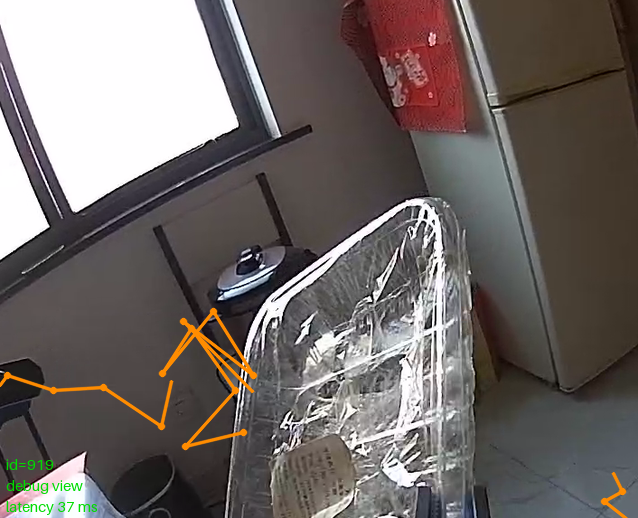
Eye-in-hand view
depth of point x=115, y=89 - 1.6m
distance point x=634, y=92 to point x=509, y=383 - 1.0m
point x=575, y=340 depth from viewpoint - 1.4m
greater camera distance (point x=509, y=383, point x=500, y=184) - Point x=509, y=383
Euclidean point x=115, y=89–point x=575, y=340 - 1.6m
